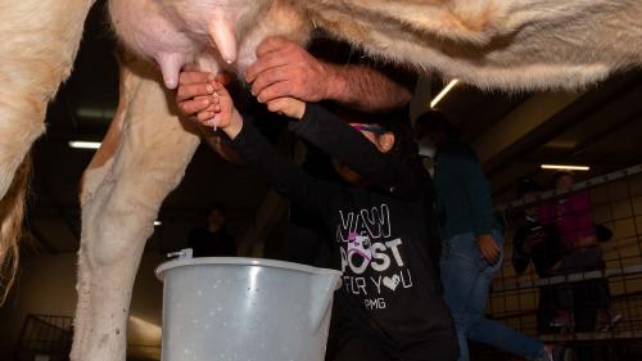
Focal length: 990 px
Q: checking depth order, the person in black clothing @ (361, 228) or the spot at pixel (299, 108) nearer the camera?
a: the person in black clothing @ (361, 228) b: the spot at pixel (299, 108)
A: b
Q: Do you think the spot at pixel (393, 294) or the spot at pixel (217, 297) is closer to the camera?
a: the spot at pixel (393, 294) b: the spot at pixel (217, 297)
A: b
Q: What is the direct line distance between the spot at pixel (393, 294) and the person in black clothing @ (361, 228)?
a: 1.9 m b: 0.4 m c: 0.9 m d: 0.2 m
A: d
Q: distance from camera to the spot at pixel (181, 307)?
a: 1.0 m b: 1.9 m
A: b
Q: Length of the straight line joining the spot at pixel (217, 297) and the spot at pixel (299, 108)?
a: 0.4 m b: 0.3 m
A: a
